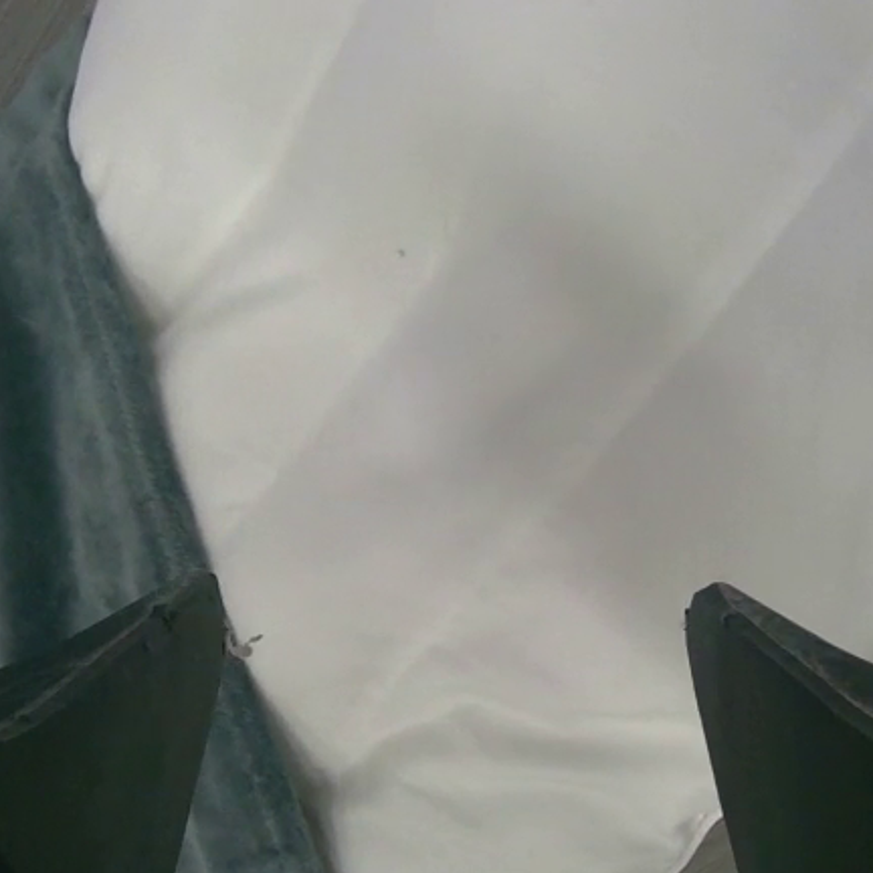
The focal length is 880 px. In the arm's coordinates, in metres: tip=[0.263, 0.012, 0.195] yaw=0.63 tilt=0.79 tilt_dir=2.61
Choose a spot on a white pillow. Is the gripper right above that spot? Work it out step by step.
White pillow: pixel (554, 304)
Going straight down, the gripper lands at: (579, 514)
Gap right in the image ≈ -0.006 m
Gap up in the image ≈ 0.054 m
Image right, in the arm's axes = (cos(yaw), sin(yaw)) = (cos(0.63), sin(0.63)) = (0.808, 0.589)
Image up, in the arm's axes = (-sin(yaw), cos(yaw)) = (-0.589, 0.808)
Move = gap right × image right + gap up × image up = -0.006 × (0.808, 0.589) + 0.054 × (-0.589, 0.808) = (-0.037, 0.040) m
New position = tip + move = (0.263, 0.012) + (-0.037, 0.040) = (0.226, 0.052) m
Distance to move = √((-0.037)² + 0.040²) = 0.054 m
Lined up (within 0.02 m)? 0.054 ≥ 0.02, so no
